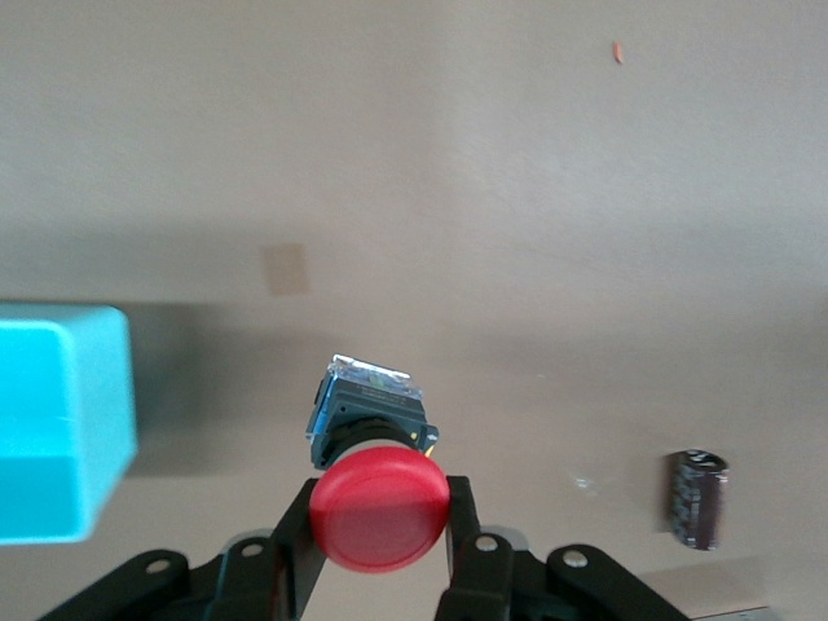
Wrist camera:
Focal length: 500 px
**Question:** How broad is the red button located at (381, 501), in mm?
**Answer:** 36mm

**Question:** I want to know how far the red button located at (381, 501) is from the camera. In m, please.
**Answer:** 0.129m

